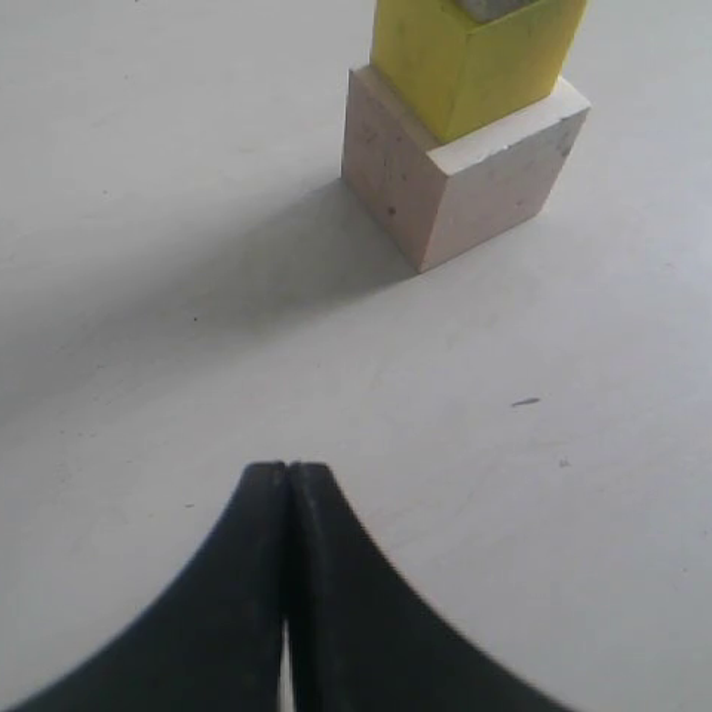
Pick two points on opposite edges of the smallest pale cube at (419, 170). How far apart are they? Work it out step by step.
Actual size ≈ 11.0 cm
Opposite edges: (342, 165), (556, 179)
Size in the image = √((556 − 342)² + (179 − 165)²) = 214 px
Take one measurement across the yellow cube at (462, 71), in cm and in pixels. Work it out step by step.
Actual size ≈ 7.7 cm
Opposite edges: (380, 71), (558, 71)
Size in the image = 558 − 380 = 178 px
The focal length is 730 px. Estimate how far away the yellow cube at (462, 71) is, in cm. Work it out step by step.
Depth = focal length × actual size ÷ size in the image = 730 × 7.7 ÷ 178 = 31.6 cm
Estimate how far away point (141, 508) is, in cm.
32.3
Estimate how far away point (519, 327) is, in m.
0.365
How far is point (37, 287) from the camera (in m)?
0.380
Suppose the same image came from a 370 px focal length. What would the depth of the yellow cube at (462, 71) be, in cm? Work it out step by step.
Depth = focal length × actual size ÷ size in the image = 370 × 7.7 ÷ 178 = 16.0 cm
